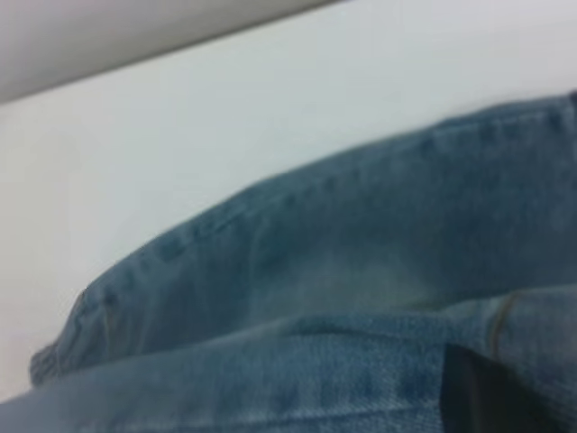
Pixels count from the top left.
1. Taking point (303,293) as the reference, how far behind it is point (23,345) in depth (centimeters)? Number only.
17.8
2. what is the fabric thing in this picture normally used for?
it looks like a piece of clothing, so it'd normally be worn.
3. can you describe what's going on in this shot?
it's a blurry close-up of some blue denim with stitched edges, lying against a plain white surface. a dark shape pokes in at the bottom right, and there's a greyish strip in the top left corner.
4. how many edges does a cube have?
a cube has twelve edges.
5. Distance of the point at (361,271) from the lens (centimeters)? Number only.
33.7
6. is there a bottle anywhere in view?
no, there isn't one.
